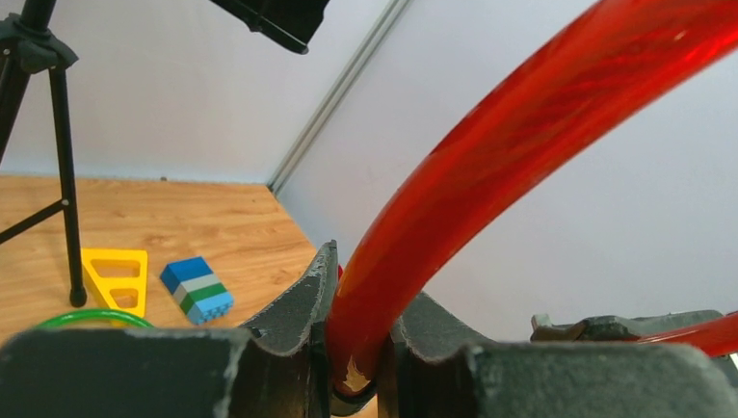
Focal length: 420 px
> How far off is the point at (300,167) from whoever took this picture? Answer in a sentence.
The distance from the camera to the point at (300,167) comes out to 105.9 cm.
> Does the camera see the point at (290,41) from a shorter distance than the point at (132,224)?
Yes
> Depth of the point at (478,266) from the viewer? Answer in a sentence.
The point at (478,266) has a depth from the camera of 82.5 cm.
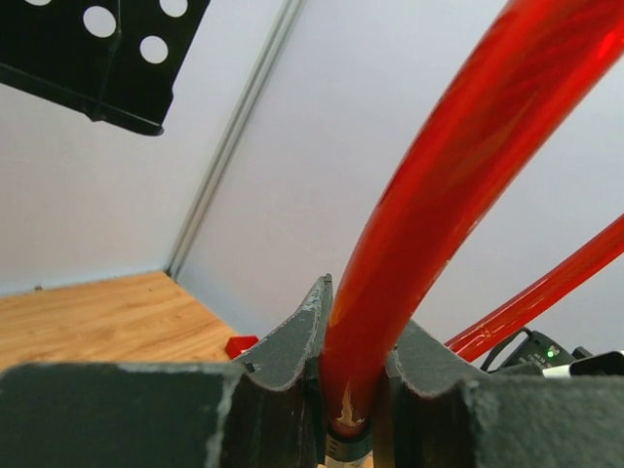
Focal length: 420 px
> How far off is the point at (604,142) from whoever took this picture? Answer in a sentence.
The distance from the camera to the point at (604,142) comes out to 65.2 cm.
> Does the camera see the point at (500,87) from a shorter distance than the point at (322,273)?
Yes
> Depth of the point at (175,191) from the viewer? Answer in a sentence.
The point at (175,191) has a depth from the camera of 95.3 cm.
